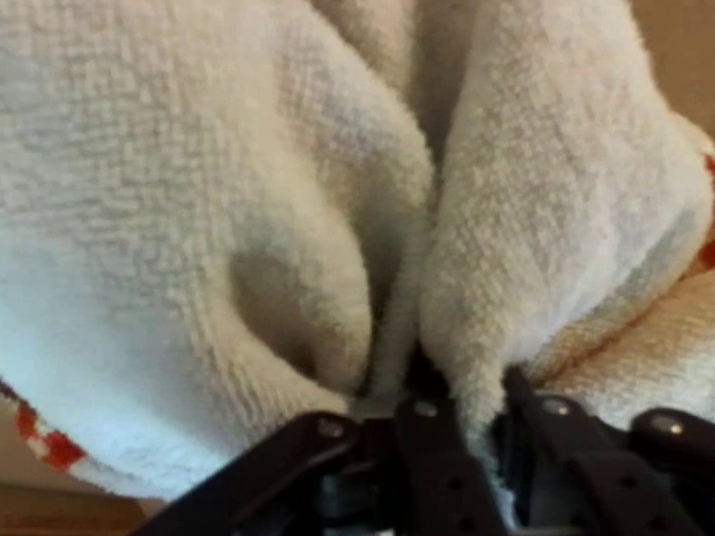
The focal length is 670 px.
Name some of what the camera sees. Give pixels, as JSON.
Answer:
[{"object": "towel", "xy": [138, 192]}]

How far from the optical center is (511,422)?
132 millimetres

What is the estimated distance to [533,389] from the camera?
0.446ft

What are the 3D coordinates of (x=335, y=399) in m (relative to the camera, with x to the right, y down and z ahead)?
(-0.004, 0.025, 0.128)

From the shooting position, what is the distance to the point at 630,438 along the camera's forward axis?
0.119 meters

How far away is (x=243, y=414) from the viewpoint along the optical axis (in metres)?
0.120

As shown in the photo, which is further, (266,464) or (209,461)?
(209,461)

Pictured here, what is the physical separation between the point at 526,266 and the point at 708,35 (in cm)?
151.8

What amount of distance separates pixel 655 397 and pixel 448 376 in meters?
0.044

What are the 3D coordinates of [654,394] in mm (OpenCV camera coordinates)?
(59, 25, 135)

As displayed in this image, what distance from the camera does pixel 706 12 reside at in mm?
1373

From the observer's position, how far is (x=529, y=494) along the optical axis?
4.94 inches

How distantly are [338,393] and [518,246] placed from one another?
4.4 cm

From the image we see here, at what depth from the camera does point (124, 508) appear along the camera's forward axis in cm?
18.0

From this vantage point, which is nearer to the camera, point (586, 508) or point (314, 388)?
point (586, 508)

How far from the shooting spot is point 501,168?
11.8 cm

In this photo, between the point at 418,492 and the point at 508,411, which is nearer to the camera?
the point at 418,492

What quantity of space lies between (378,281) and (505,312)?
0.082ft
